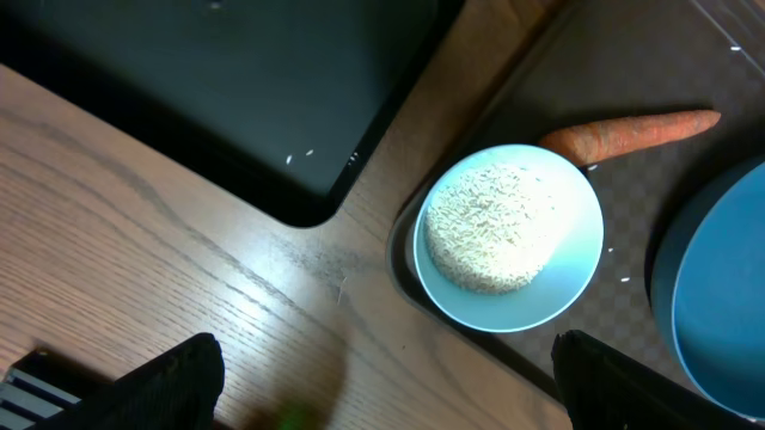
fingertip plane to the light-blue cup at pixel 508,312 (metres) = 0.14
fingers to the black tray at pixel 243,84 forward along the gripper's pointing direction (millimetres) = 199
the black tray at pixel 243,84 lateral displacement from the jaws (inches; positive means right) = -4
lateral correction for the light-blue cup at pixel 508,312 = right
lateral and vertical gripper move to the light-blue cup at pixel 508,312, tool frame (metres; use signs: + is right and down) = [0.08, 0.10]
